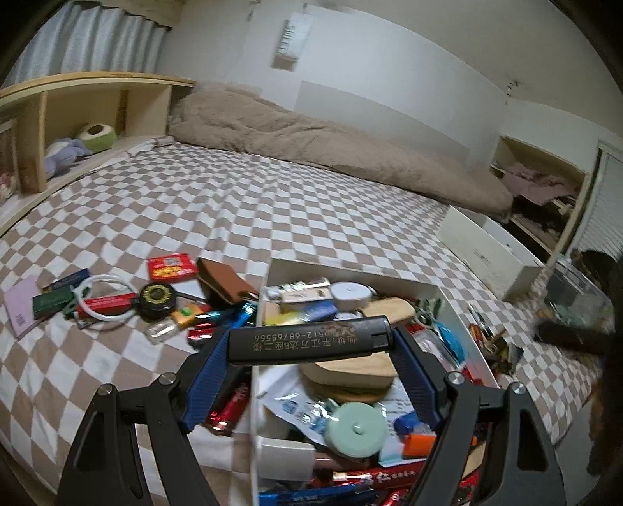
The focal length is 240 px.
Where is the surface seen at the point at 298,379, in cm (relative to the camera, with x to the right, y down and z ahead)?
(-0.9, 9.6, 18.9)

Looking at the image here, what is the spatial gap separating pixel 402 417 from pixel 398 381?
0.05 m

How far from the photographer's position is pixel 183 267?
28.7 cm

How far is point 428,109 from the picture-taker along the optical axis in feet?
3.52

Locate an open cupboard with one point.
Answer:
(541, 183)

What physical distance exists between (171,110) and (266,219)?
894 mm

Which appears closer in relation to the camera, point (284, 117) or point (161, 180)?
point (161, 180)

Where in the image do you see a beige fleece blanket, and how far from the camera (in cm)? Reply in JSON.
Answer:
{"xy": [319, 144], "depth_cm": 95.7}

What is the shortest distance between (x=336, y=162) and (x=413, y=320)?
2.807ft

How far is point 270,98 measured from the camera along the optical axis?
1.03m

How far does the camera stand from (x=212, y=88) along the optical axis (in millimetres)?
832

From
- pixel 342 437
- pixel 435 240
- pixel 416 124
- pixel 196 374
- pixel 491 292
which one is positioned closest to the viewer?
pixel 196 374

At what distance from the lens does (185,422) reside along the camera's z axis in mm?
57

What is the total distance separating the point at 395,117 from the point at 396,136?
0.389ft

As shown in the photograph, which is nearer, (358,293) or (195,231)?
(358,293)

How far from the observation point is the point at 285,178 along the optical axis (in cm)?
71.1

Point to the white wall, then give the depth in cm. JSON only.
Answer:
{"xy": [389, 70], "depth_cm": 94.2}

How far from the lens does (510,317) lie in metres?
0.40

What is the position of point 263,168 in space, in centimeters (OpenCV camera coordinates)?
(-15.8, -34.5, 77.6)

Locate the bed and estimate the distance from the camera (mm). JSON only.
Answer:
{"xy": [241, 202], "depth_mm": 525}

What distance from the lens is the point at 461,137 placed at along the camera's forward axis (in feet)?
3.81
